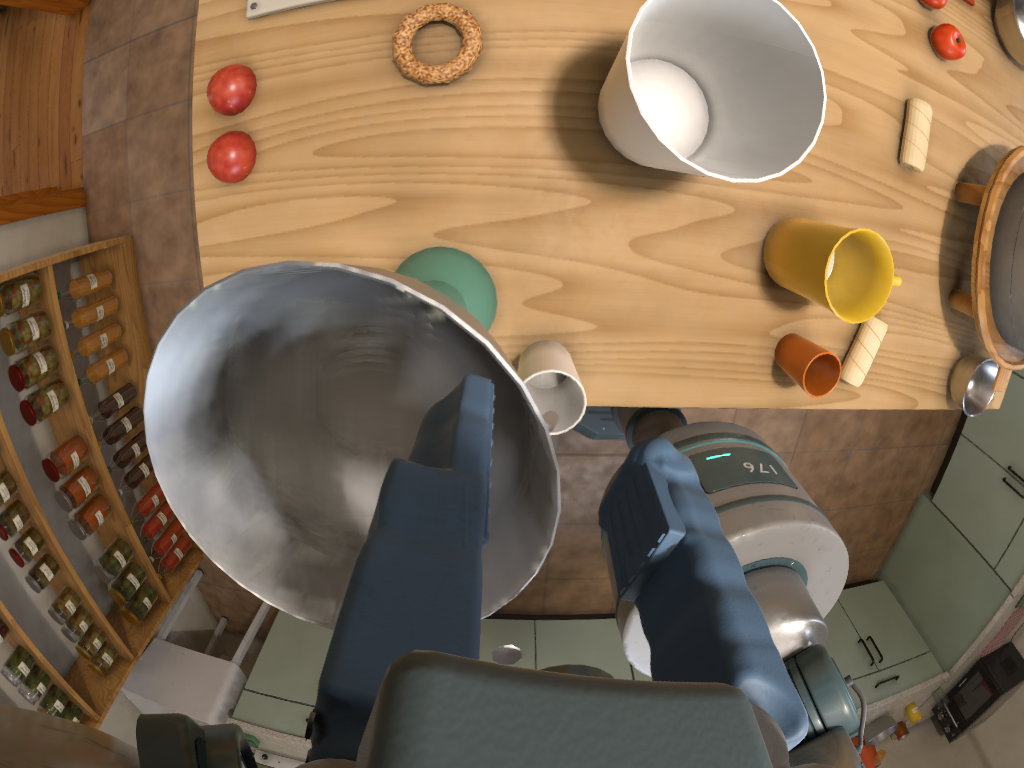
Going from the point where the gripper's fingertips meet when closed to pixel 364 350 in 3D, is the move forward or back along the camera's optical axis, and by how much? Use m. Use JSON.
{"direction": "forward", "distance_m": 0.166}

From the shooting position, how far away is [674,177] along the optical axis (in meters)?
0.546

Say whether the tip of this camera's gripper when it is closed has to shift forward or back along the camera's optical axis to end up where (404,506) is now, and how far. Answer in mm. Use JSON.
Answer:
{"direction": "back", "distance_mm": 70}

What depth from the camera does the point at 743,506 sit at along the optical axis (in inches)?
20.12

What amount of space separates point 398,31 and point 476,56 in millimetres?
103

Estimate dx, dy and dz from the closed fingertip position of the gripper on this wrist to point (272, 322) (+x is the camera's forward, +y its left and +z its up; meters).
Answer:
(0.127, 0.144, 0.052)

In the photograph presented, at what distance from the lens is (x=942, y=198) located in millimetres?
518

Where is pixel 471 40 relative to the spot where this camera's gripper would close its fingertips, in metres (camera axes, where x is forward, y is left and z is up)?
(0.309, 0.038, 0.420)

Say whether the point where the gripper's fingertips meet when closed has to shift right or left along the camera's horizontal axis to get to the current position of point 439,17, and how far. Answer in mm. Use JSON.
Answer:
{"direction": "left", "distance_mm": 78}

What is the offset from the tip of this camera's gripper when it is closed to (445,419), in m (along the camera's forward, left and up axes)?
(-0.026, 0.008, 0.004)

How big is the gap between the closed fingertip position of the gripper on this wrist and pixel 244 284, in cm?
15.1

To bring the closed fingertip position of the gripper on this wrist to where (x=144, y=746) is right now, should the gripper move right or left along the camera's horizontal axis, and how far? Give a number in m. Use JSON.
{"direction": "left", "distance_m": 0.021}

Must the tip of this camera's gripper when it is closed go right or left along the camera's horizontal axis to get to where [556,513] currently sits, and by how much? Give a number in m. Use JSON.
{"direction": "right", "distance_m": 0.032}

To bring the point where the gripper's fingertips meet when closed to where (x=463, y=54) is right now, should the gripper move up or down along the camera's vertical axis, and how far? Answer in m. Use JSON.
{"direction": "up", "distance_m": 0.404}

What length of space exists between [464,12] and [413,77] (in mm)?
105

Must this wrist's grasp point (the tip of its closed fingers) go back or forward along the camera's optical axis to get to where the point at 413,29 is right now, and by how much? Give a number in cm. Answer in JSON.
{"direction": "forward", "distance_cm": 30.6}

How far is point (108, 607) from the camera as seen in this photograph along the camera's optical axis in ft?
4.597

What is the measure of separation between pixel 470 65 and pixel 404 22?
103mm

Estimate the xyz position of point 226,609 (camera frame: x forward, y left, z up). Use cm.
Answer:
(218.9, 165.7, -130.9)

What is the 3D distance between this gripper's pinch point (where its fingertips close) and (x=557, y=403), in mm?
476
